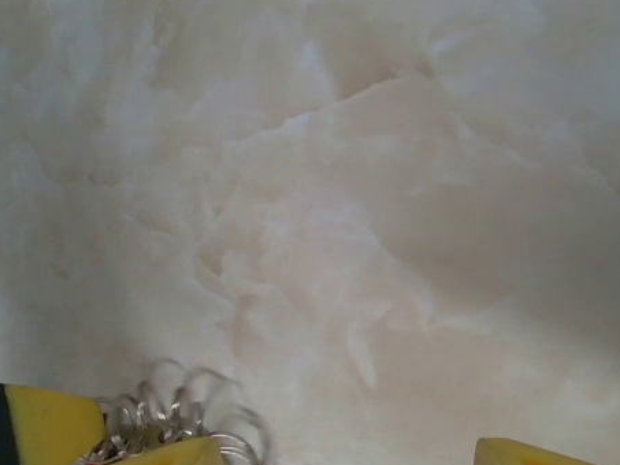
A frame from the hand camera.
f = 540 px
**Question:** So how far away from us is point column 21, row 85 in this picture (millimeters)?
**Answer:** Around 277 millimeters

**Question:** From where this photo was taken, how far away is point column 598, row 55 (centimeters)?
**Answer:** Around 13.7 centimeters

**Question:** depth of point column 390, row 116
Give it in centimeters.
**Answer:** Around 16.7 centimeters

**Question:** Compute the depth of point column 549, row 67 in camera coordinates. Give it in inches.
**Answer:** Around 5.6 inches

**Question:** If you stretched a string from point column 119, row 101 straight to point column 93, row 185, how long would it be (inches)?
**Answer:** Around 1.5 inches

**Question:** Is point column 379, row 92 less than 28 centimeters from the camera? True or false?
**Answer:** True

